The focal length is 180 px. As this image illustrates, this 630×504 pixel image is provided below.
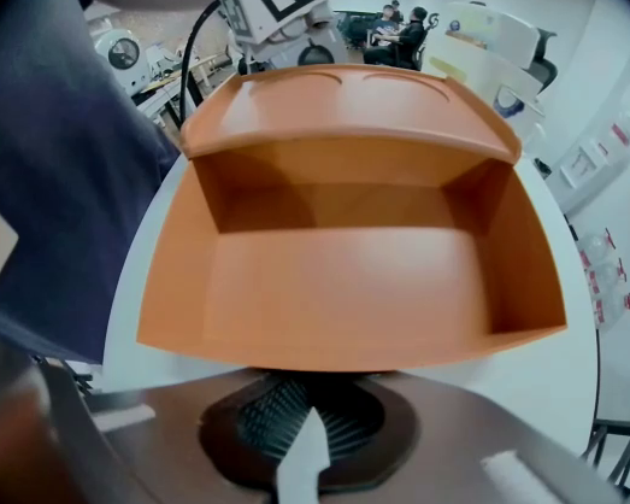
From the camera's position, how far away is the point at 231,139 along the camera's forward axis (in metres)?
0.09

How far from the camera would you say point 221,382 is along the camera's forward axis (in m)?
0.06

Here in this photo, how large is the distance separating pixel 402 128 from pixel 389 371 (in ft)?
0.43

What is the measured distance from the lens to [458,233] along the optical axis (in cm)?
11.2

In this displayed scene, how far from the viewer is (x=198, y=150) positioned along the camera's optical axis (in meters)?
0.10

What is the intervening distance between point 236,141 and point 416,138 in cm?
10.1

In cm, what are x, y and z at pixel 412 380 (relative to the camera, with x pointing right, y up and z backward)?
(4.4, -5.7, -6.4)

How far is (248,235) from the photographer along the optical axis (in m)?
0.12

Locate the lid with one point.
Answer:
[343, 113]

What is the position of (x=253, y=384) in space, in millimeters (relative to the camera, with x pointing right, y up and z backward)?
(-27, -55, -63)

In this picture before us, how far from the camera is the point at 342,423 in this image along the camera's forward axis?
0.07 metres

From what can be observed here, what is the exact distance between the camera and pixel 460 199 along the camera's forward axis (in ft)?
0.39

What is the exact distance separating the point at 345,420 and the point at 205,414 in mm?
66

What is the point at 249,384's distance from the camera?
0.206 feet
